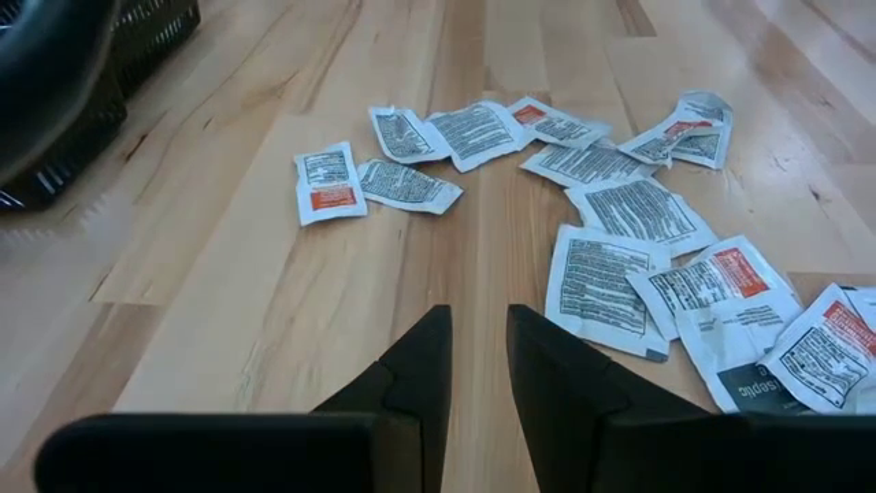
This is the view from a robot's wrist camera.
<question>For a robot that picked up the white packet at [594, 307], which way would it carry it to reach the basket at [156, 25], left or right in the frame? Format: JSON</question>
<answer>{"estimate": "left"}</answer>
<question>On screen, is the basket at [156, 25] positioned down or up compared with the white packet at [594, 307]? Format: JSON</question>
<answer>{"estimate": "up"}</answer>
<question>If the gripper picked up the basket at [156, 25], would it bring it closer to the camera or farther from the camera to place it at the white packet at [594, 307]? Format: JSON</question>
<answer>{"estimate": "closer"}</answer>
